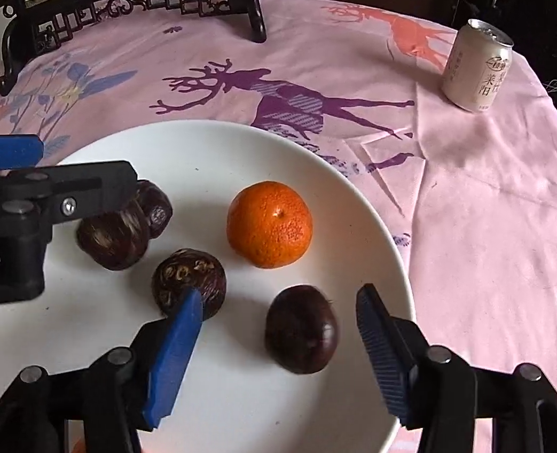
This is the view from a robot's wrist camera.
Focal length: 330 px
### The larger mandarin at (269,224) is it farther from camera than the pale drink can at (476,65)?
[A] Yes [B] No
[B] No

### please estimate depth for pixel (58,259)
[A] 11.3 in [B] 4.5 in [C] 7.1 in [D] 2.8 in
[C] 7.1 in

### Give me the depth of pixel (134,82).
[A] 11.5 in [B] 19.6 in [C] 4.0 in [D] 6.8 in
[A] 11.5 in

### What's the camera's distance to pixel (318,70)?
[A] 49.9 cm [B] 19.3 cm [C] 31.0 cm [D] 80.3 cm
[C] 31.0 cm

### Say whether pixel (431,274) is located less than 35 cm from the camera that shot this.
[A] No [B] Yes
[B] Yes

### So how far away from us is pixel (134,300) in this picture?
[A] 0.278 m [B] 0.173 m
[B] 0.173 m

